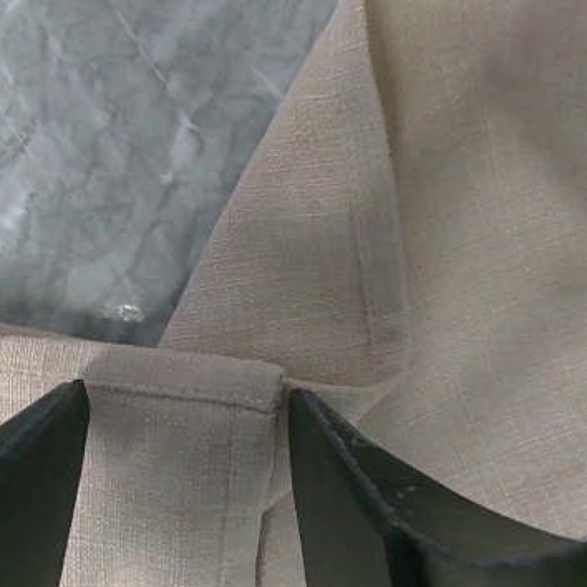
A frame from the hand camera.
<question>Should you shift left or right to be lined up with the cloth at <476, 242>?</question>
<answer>The cloth at <476, 242>? right.</answer>
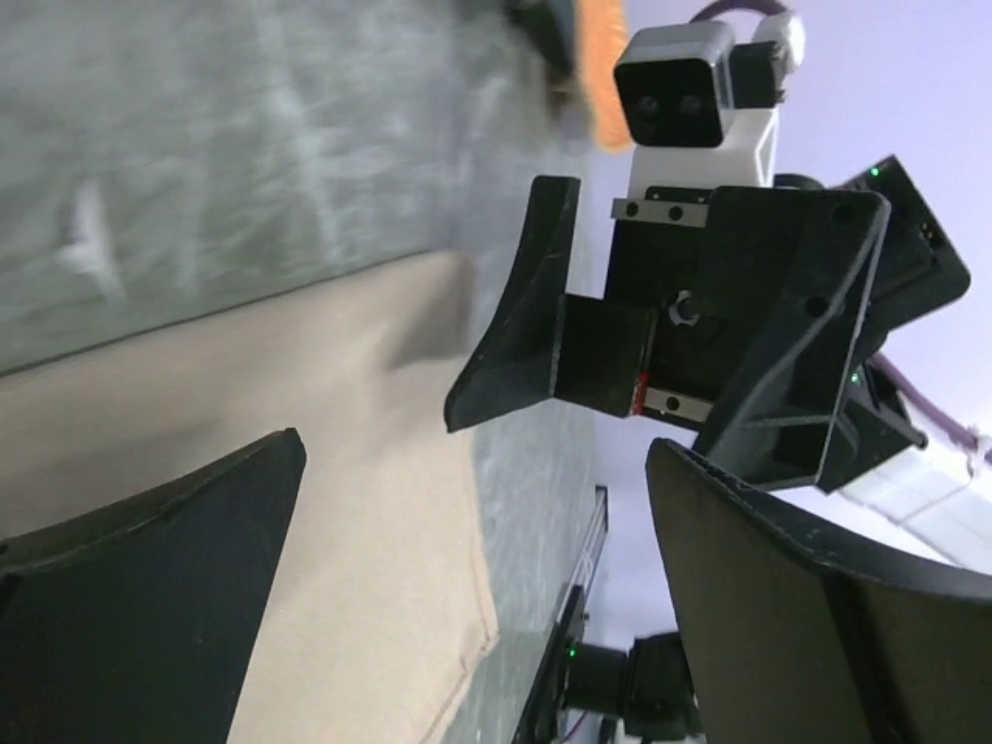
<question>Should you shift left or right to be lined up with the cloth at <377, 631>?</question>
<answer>The cloth at <377, 631>? left.</answer>
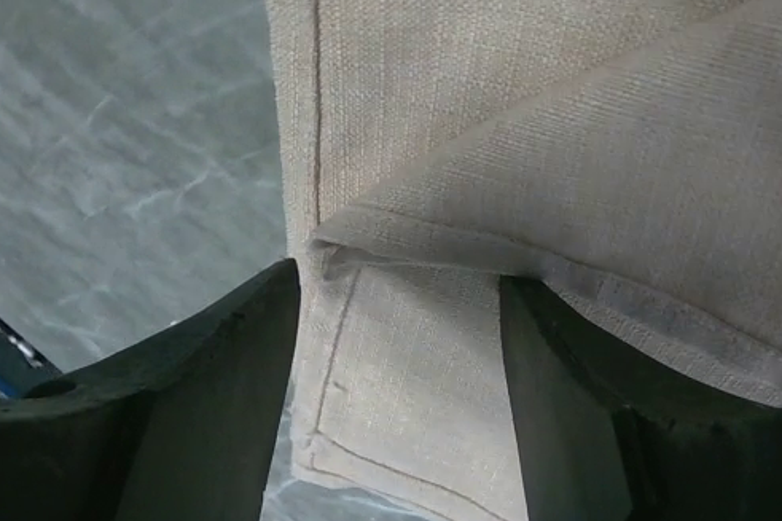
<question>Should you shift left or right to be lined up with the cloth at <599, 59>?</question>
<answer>The cloth at <599, 59>? right.</answer>
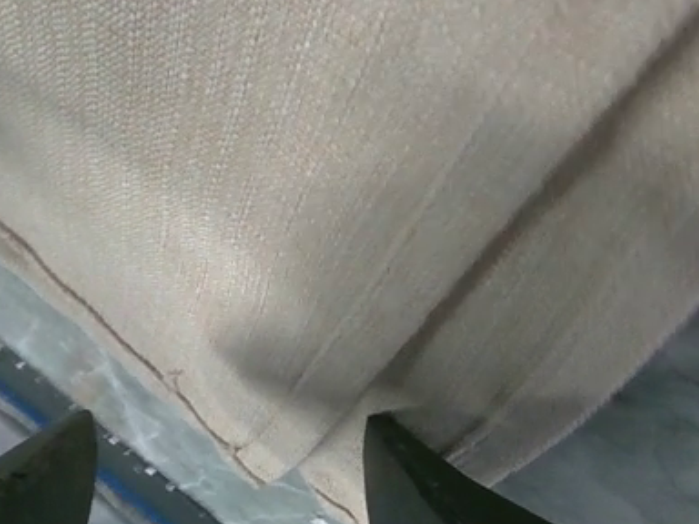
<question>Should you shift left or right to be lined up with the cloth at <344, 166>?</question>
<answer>The cloth at <344, 166>? right.</answer>
